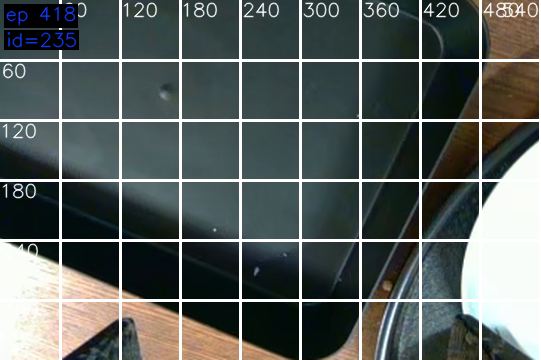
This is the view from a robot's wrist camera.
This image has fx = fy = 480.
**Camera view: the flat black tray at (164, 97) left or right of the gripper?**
Left

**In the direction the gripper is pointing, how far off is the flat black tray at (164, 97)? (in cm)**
17.7 centimetres

